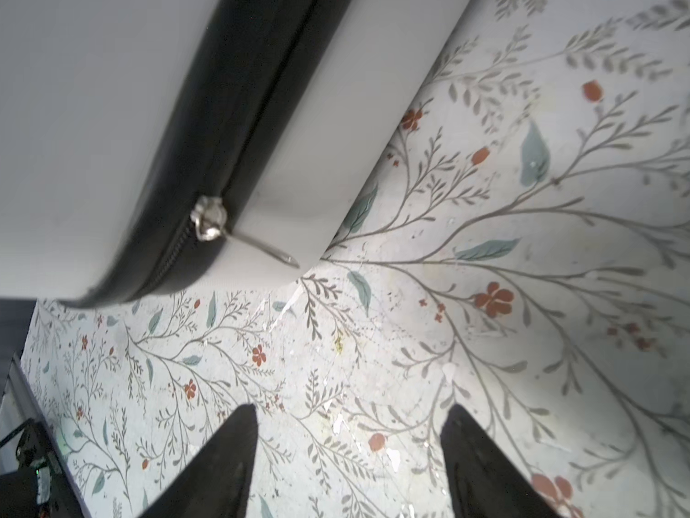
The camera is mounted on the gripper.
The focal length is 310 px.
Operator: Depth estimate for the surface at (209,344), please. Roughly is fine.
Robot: approximately 0.26 m
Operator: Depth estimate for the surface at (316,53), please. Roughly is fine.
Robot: approximately 0.10 m
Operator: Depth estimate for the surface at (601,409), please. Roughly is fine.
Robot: approximately 0.12 m
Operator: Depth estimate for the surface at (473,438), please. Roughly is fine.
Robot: approximately 0.08 m
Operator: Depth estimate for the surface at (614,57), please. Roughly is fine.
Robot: approximately 0.13 m
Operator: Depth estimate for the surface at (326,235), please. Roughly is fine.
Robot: approximately 0.18 m
